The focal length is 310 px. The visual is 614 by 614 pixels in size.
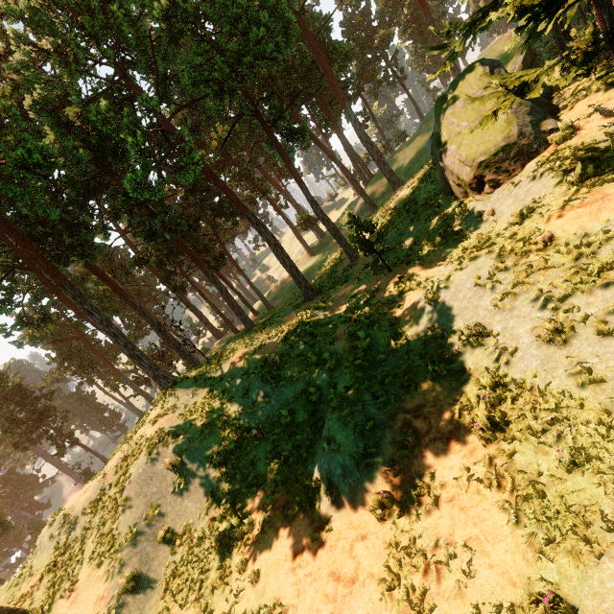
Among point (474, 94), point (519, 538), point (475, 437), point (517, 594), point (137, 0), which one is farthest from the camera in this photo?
point (137, 0)

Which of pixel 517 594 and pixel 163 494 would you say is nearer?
pixel 517 594

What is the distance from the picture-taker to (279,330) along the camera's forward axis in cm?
1789

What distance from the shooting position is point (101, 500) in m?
13.9

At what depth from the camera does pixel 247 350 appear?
1628 centimetres

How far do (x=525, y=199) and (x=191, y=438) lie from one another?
15.7 meters

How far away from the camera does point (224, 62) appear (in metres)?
16.2

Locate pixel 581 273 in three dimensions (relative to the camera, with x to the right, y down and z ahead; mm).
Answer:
(5410, -652, 6043)

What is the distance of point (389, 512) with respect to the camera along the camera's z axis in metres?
6.68

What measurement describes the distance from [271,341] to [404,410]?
9225 millimetres

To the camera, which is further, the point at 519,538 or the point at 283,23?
the point at 283,23

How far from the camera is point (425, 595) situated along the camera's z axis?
5.11 metres

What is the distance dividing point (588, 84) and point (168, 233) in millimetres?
24259

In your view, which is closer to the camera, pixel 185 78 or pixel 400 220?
pixel 185 78

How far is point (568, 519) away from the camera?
14.6 feet

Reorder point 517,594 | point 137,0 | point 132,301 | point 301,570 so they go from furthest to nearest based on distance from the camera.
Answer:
point 132,301 > point 137,0 > point 301,570 > point 517,594

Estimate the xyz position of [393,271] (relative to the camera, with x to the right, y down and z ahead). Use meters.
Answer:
(4.13, -1.67, 14.60)

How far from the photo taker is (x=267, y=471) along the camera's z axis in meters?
11.3

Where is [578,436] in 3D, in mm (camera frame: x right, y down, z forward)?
(4412, 2093, 4980)

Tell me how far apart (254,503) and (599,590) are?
9337mm

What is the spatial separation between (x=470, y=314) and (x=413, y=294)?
3.38 m

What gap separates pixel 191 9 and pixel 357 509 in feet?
69.3

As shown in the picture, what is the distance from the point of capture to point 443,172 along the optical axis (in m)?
13.7
